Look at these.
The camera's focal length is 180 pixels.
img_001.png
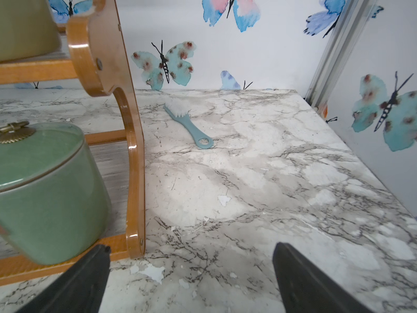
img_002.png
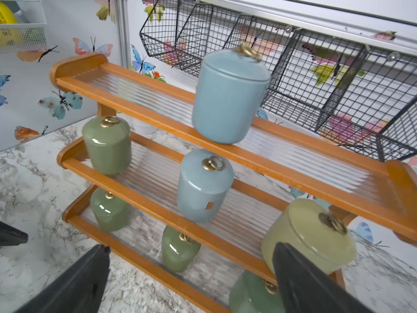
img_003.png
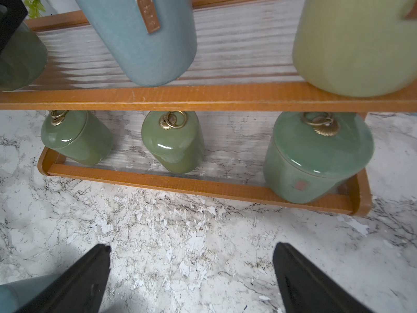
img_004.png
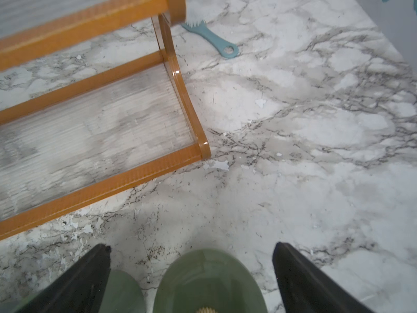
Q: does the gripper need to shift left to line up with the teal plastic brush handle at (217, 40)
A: No
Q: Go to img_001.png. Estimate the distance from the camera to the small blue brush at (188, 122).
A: 344 millimeters
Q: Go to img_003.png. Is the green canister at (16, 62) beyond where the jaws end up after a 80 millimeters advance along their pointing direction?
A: Yes
